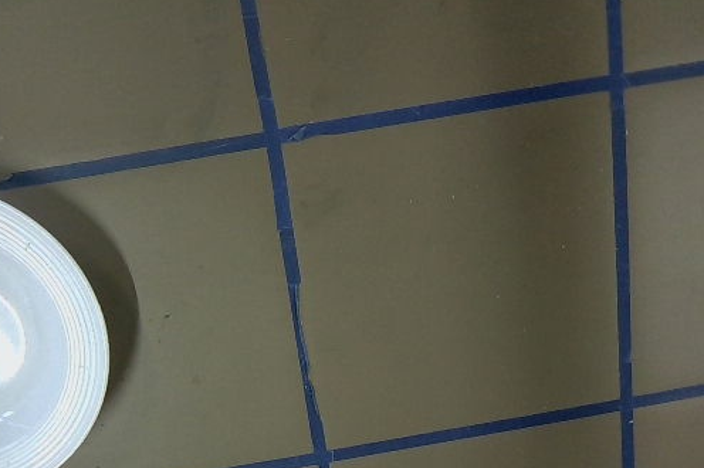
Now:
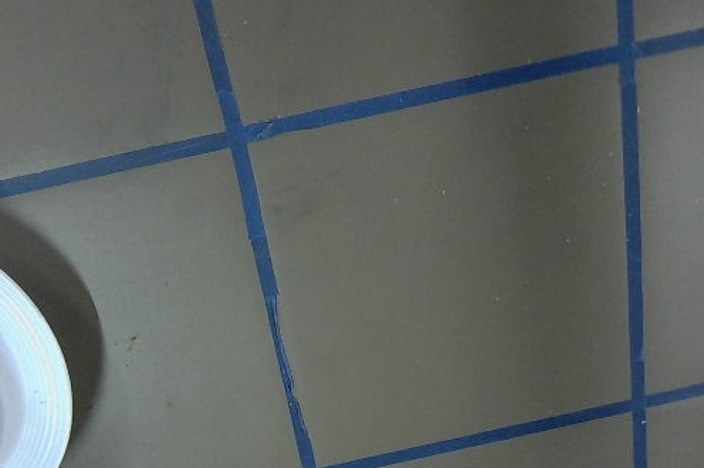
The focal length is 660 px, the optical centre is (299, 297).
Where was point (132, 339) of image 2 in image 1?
[166, 317]
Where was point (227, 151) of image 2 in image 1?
[264, 150]
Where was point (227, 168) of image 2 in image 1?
[262, 165]
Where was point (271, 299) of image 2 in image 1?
[294, 286]
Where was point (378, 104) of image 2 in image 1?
[398, 115]
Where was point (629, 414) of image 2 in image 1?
[618, 413]
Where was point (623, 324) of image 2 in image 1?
[613, 327]
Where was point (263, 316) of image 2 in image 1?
[285, 302]
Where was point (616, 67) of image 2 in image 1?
[607, 94]
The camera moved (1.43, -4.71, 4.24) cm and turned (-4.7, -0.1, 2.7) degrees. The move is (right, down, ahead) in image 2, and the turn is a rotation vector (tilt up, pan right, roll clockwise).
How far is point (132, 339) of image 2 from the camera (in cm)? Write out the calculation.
In image 1: (166, 317)
Lens distortion: small
Corrected for the turn = (166, 317) rotated by (4.7, 0.1, -2.7) degrees = (167, 269)
Disparity in y = 269 − 339 = -70 px
Pixels from centre = 269 − 297 = -28 px
Depth = (focal length × move down − pixels from centre × move ahead) / disparity = (660 × (-4.71) − (-28) × 4.24) / (-70) = (-3108.6 − (-118.72)) / (-70) = -2989.88 / (-70) = 42.7 cm
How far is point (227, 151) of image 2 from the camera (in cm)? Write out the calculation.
In image 1: (264, 150)
Lens distortion: small
Corrected for the turn = (264, 150) rotated by (4.7, 0.1, -2.7) degrees = (256, 94)
Disparity in y = 94 − 151 = -57 px
Pixels from centre = 94 − 297 = -203 px
Depth = (focal length × move down − pixels from centre × move ahead) / disparity = (660 × (-4.71) − (-203) × 4.24) / (-57) = (-3108.6 − (-860.72)) / (-57) = -2247.88 / (-57) = 39.4 cm
